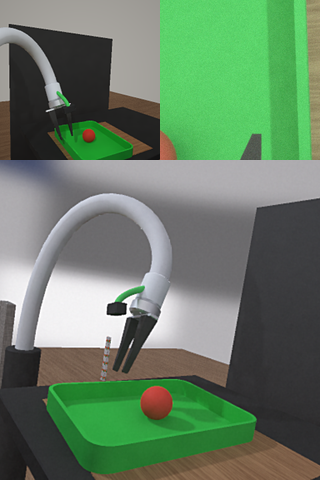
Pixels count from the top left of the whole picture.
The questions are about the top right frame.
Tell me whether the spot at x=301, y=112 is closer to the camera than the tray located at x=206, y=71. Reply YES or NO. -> YES
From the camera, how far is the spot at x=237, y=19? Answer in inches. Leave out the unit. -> 6.8
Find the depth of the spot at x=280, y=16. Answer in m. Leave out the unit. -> 0.163
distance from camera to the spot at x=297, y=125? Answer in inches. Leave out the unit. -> 6.1
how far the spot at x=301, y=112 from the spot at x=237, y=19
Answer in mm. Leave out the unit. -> 84
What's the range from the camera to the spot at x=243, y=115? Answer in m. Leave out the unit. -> 0.167
